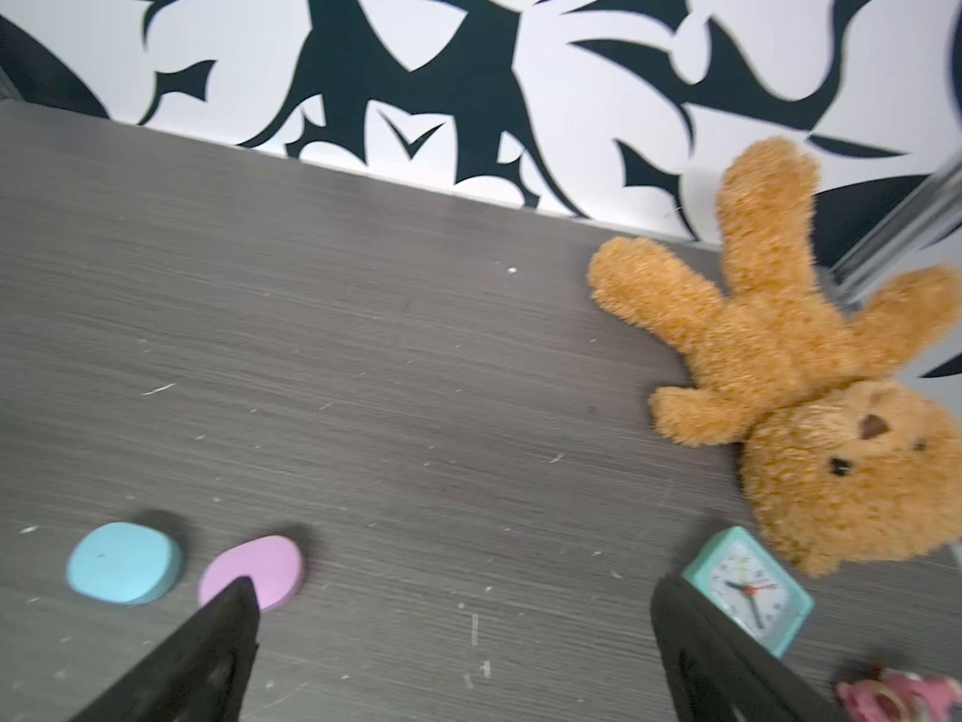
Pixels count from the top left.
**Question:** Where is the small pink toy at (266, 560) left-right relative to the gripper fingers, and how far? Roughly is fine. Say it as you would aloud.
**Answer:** Left by thirteen centimetres

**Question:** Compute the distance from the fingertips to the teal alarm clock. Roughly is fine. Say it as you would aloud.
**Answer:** Twenty-seven centimetres

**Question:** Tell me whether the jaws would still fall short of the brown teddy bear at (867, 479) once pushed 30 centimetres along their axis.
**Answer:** No

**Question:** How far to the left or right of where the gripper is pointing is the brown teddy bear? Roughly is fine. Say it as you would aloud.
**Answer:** Right by twenty-seven centimetres

